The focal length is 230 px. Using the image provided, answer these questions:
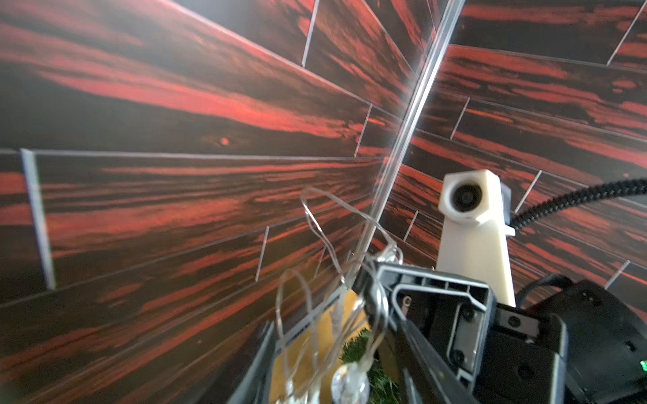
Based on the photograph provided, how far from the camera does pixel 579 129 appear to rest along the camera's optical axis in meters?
0.51

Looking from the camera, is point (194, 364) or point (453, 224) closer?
point (453, 224)

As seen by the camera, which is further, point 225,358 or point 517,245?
point 517,245

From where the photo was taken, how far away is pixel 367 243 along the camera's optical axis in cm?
85.3

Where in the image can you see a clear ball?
[349, 386]

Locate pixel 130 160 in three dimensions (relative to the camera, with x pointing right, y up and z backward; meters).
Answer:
(-0.168, 0.034, -0.189)

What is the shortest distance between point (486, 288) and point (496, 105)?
0.65 metres

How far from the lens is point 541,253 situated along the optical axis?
58.7 cm

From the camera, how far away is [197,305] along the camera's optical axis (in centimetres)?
32.2

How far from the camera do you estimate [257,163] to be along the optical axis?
11.86 inches

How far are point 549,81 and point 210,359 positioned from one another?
2.990ft

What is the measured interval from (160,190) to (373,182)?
22.75 inches

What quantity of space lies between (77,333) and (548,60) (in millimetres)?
915

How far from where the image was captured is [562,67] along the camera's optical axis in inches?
20.31

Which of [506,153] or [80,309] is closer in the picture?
[80,309]

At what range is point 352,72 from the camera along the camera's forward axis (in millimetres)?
383

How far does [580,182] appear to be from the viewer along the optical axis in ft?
1.73

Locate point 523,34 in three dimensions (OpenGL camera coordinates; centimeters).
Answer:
(46.3, 38.4, -54.4)
